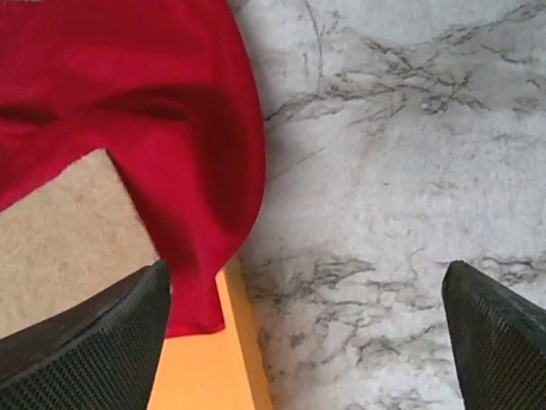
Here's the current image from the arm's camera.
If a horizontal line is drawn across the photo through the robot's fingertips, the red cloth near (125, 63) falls above it.
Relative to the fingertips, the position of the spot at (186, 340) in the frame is lower.
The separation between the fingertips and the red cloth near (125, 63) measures 30.7 cm.
